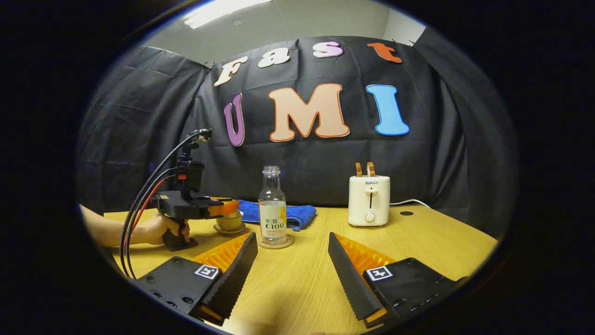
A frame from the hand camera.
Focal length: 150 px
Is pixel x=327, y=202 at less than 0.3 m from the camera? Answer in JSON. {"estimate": false}
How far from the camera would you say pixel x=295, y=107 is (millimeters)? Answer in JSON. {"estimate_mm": 687}
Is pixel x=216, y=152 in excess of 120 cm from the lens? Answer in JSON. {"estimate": false}
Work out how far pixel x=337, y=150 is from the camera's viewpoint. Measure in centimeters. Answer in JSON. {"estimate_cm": 65.0}
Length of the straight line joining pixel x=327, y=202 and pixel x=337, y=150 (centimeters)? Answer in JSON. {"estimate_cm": 28.3}
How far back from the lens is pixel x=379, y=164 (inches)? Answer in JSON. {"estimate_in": 23.4}
